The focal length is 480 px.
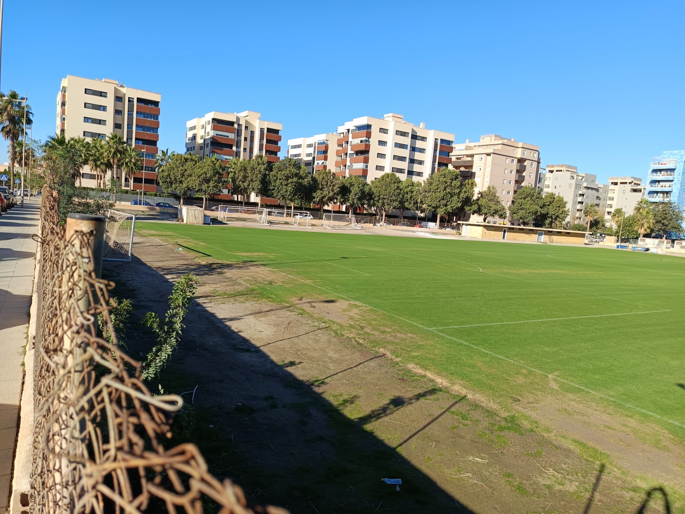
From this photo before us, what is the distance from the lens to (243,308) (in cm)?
1231

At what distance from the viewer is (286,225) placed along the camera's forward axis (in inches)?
2603

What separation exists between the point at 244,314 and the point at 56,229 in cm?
830

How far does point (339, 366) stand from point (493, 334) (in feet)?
17.1

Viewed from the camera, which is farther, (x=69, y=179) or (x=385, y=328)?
(x=69, y=179)

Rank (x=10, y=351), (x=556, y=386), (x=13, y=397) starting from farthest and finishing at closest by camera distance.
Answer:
1. (x=556, y=386)
2. (x=10, y=351)
3. (x=13, y=397)

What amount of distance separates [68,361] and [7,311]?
873 centimetres

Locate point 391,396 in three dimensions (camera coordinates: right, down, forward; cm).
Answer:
(75, 213, 736)

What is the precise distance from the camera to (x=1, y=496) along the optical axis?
4.05 m

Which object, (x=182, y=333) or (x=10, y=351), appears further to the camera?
(x=182, y=333)

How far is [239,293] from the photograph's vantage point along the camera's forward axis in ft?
46.3

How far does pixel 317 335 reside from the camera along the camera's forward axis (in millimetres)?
10453

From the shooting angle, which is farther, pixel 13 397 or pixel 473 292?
pixel 473 292

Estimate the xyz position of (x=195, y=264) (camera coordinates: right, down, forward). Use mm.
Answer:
(-5802, 303, 19094)

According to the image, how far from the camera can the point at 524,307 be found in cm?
1630

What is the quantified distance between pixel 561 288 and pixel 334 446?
19408mm

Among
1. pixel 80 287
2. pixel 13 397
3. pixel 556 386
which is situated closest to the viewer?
pixel 80 287

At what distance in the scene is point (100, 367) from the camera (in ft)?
20.6

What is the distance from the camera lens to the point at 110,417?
5.26ft

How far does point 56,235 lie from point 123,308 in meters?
3.47

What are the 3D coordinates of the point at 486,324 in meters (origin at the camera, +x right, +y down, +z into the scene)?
(3.90, 1.83, 13.08)

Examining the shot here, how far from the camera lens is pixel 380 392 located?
24.7 feet

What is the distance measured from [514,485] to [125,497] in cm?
489
